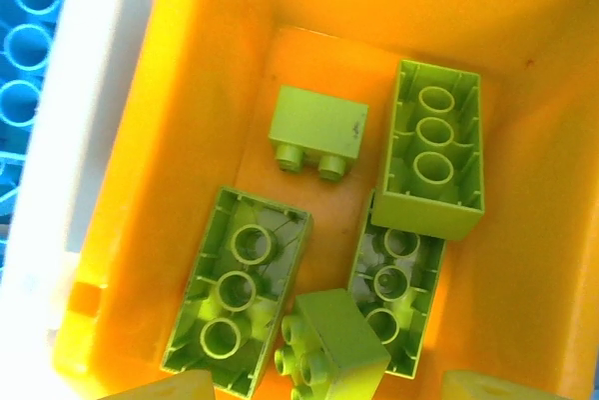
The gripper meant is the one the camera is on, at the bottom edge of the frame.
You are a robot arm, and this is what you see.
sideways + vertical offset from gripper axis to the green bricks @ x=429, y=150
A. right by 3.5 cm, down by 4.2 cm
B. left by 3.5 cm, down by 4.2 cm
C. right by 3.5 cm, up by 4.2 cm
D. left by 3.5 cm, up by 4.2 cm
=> C. right by 3.5 cm, up by 4.2 cm
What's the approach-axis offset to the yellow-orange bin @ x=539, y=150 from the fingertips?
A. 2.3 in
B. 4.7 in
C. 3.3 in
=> A. 2.3 in
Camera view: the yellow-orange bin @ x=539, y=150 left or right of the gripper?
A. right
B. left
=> A. right
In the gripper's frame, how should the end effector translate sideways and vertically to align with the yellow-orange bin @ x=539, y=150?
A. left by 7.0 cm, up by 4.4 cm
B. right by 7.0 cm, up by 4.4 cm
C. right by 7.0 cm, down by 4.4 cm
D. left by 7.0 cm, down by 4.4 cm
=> B. right by 7.0 cm, up by 4.4 cm
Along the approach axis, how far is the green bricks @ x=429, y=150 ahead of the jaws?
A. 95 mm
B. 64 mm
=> B. 64 mm
